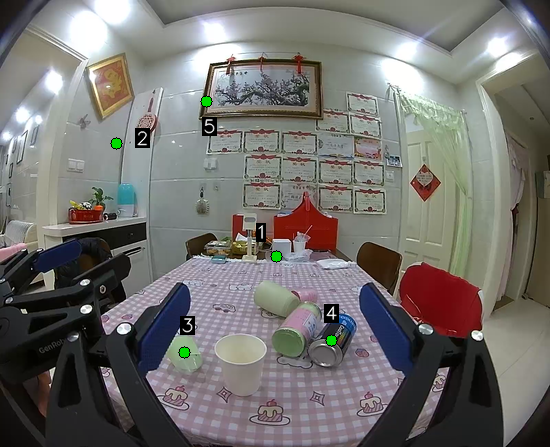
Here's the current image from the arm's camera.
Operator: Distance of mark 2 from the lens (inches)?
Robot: Around 54.5in.
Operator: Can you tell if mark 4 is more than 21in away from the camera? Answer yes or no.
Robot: No.
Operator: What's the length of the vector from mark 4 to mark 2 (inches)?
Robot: Around 80.6in.
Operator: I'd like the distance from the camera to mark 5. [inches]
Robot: Around 57.7in.
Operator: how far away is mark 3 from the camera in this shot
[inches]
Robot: Around 10.9in.
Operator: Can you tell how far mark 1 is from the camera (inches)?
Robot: Around 44.9in.
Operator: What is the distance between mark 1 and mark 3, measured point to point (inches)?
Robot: Around 34.7in.
